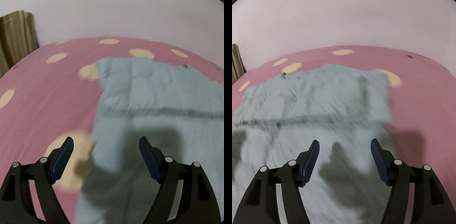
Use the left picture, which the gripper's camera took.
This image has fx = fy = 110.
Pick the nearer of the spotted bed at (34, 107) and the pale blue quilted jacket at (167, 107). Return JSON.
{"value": "pale blue quilted jacket"}
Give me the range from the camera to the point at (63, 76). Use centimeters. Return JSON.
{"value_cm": 29.8}
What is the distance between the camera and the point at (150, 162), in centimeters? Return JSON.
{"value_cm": 7.6}
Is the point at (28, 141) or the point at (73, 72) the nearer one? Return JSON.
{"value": "point at (28, 141)"}
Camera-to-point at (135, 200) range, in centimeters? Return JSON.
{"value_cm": 9.9}
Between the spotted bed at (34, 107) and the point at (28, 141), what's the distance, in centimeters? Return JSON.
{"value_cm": 9.9}
